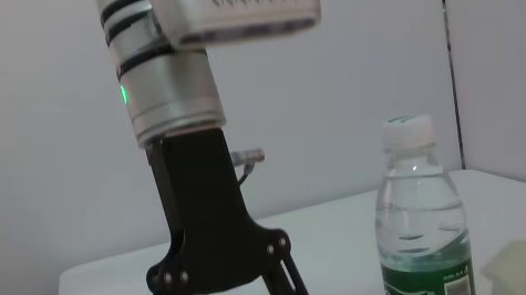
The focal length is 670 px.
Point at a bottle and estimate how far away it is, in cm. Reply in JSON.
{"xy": [425, 255], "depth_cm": 44.1}
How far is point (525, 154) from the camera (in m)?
0.86
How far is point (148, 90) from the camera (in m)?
0.38
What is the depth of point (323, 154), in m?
0.95
